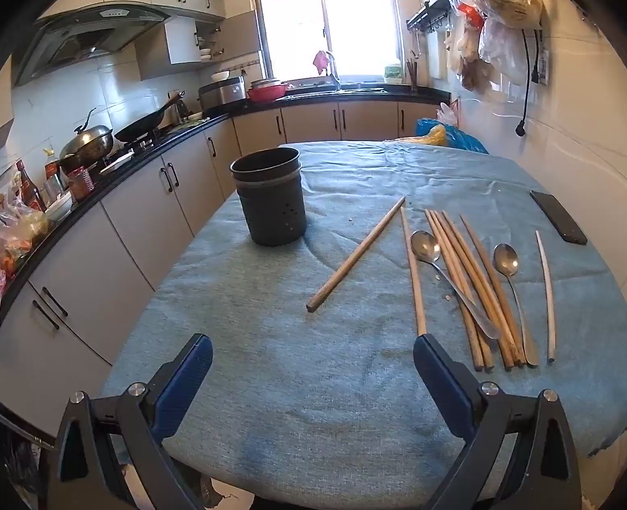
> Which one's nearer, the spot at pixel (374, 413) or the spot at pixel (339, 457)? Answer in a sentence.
Of the spot at pixel (374, 413) and the spot at pixel (339, 457), the lower depth value goes to the spot at pixel (339, 457).
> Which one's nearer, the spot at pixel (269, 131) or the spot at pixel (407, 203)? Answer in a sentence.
Of the spot at pixel (269, 131) and the spot at pixel (407, 203), the lower depth value goes to the spot at pixel (407, 203).
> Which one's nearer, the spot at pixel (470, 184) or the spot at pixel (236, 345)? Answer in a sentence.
Of the spot at pixel (470, 184) and the spot at pixel (236, 345), the lower depth value goes to the spot at pixel (236, 345).
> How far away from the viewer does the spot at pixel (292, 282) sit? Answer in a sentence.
From the lens, the spot at pixel (292, 282) is about 252 mm away.
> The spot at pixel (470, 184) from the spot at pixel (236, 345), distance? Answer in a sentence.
The real-world distance between the spot at pixel (470, 184) and the spot at pixel (236, 345) is approximately 472 mm.
